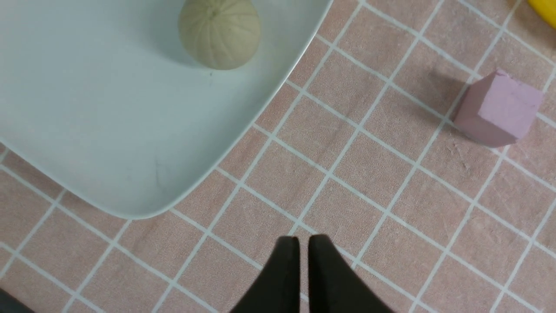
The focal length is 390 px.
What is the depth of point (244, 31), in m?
0.242
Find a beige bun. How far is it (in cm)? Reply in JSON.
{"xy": [220, 32], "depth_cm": 23.7}
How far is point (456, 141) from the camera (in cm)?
28.8
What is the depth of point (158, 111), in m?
0.277
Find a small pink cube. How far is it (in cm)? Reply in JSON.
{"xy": [497, 108], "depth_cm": 25.4}
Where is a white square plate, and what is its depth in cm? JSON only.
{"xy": [108, 144], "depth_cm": 27.4}
